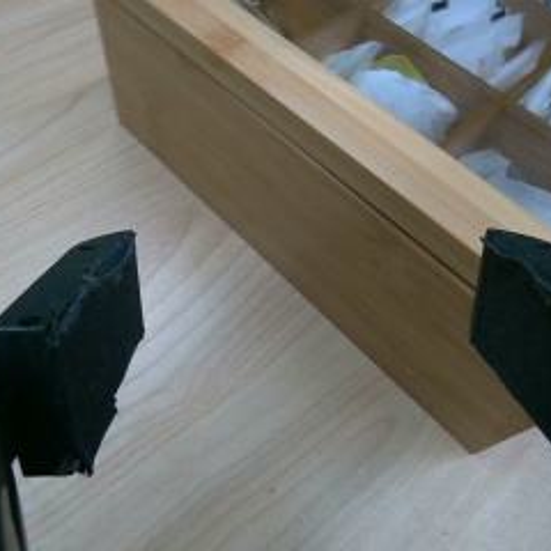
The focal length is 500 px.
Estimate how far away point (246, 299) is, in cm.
21.4
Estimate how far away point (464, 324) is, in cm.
14.8
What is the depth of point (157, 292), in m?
0.211
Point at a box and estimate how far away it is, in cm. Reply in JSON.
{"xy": [366, 212], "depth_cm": 15.3}
